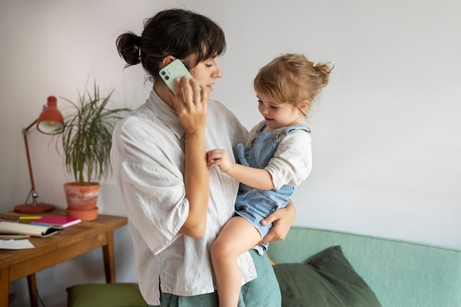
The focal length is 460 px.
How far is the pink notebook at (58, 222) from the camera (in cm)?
252.1
